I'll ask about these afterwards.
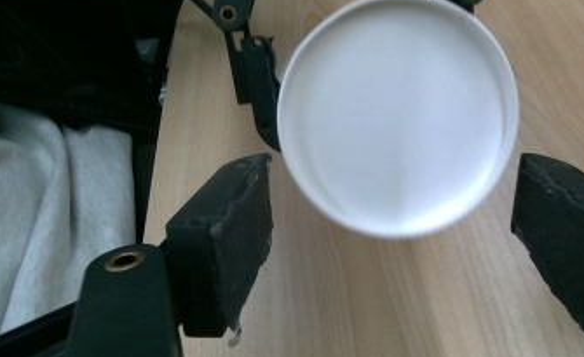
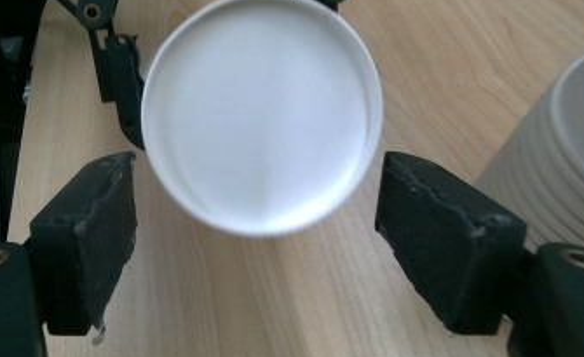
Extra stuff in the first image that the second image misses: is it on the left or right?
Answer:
left
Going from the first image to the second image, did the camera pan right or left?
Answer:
right
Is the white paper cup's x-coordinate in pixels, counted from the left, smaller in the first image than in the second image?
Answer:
no
